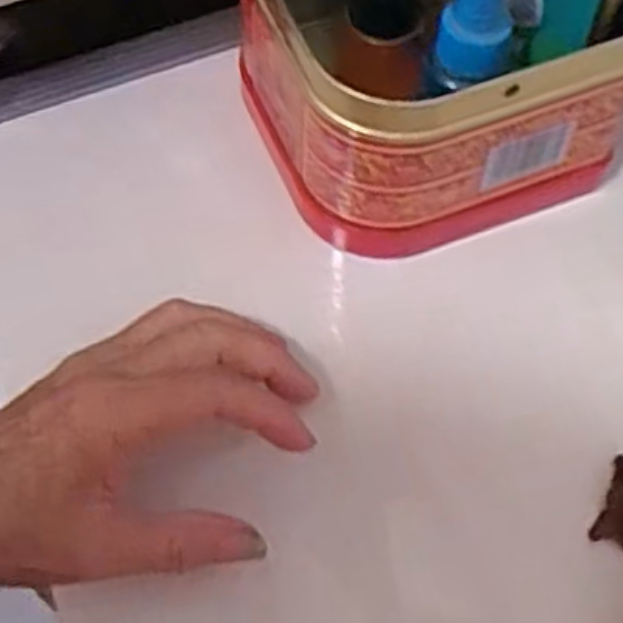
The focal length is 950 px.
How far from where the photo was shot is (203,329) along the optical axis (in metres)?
0.349

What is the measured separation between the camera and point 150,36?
1.561 ft

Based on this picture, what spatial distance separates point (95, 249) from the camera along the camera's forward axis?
1.706ft

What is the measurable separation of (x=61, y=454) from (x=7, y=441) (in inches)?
0.81

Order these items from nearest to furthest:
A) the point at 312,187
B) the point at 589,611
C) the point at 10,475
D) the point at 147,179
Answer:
1. the point at 10,475
2. the point at 589,611
3. the point at 312,187
4. the point at 147,179

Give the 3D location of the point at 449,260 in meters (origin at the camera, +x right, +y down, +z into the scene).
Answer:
(0.060, -0.022, 0.418)

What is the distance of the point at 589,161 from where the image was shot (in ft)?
1.348

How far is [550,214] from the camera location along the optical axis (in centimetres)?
42.9

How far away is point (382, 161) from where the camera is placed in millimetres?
359

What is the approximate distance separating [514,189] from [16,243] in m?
0.266

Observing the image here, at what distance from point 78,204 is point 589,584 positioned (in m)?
0.304

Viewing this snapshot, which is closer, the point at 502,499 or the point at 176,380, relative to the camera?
the point at 176,380

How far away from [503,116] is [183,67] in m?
0.184

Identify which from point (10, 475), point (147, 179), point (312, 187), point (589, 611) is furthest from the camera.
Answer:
point (147, 179)

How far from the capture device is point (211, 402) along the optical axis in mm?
328

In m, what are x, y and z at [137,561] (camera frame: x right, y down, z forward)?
(-0.058, 0.082, 0.325)

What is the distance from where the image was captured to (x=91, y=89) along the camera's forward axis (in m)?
0.462

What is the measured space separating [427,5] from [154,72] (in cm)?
14.7

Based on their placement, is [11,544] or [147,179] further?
[147,179]

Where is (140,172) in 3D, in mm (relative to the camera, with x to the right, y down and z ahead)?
(-88, -72, 485)

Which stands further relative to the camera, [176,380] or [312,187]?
[312,187]

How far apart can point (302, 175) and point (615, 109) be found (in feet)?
0.433

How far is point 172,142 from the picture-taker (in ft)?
1.555
